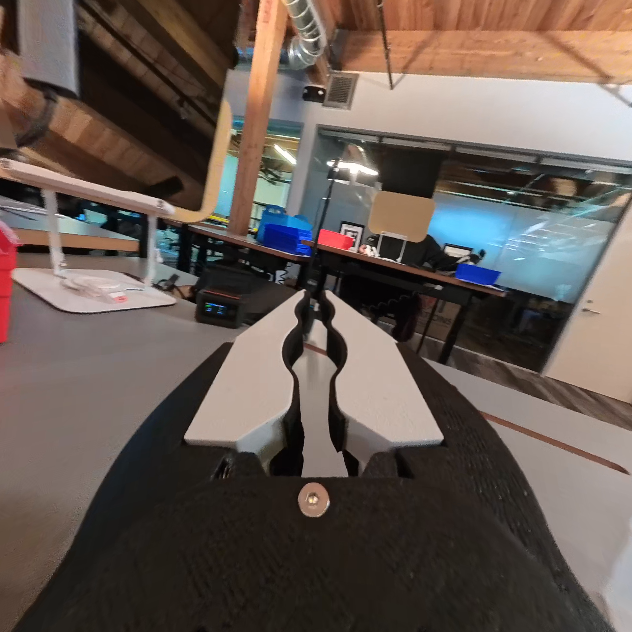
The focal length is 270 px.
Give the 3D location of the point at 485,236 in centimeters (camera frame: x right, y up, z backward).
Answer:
(211.1, 99.3, -329.9)

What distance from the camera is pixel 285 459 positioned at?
21.4 centimetres

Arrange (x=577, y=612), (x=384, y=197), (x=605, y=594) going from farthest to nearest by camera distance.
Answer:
(x=384, y=197), (x=605, y=594), (x=577, y=612)

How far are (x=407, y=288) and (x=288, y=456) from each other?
149.8 centimetres

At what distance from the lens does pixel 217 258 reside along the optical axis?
2839 millimetres

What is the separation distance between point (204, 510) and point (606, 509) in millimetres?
390

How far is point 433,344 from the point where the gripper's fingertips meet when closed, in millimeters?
3677

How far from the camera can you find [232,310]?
43.3cm

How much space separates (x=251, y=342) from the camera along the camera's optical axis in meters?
0.097

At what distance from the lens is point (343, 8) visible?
3021mm

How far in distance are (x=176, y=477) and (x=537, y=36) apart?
4.539 meters

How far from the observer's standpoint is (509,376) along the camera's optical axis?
294.9 cm

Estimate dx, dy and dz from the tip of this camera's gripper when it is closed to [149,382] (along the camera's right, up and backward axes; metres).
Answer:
(-0.164, -0.079, -0.109)

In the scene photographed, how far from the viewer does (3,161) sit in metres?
0.359

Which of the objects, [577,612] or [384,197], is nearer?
[577,612]

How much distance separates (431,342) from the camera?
349.2 centimetres

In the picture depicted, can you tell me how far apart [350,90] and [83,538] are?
455.5 centimetres

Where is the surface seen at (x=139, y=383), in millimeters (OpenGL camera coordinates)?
(-171, -66, -257)

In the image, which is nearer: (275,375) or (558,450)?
(275,375)

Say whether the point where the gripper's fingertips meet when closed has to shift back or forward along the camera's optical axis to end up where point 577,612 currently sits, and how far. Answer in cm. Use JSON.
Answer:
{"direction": "back", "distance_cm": 11.3}

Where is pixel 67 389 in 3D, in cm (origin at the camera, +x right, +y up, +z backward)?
(-21.3, -6.4, -22.8)

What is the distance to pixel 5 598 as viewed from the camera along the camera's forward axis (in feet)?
0.364

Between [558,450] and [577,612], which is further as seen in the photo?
[558,450]

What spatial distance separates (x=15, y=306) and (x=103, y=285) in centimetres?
12.2

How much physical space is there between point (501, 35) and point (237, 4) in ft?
13.050

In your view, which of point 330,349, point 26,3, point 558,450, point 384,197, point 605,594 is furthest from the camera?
point 384,197

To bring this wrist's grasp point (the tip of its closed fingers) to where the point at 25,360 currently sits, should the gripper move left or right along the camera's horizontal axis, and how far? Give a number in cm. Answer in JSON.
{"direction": "left", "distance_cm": 27.3}
